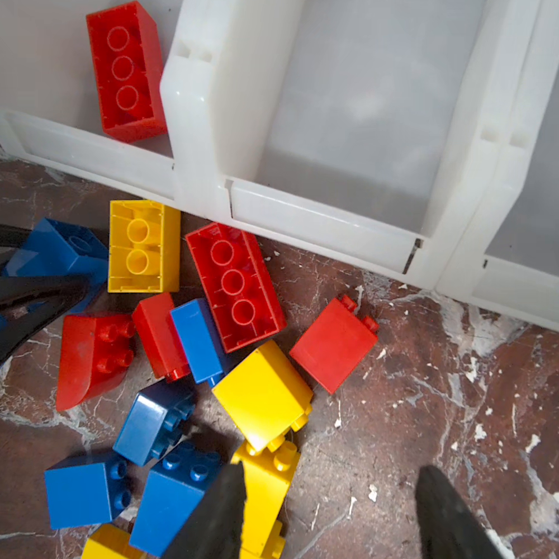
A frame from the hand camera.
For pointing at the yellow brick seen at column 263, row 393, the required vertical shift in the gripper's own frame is down.
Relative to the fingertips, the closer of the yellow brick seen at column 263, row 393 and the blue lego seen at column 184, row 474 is the yellow brick.
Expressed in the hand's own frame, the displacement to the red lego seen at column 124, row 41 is 4.4 in left, 3.8 in up and 7.2 in forward.
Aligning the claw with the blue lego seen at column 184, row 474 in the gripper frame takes 2.8 in left and 3.7 in down.
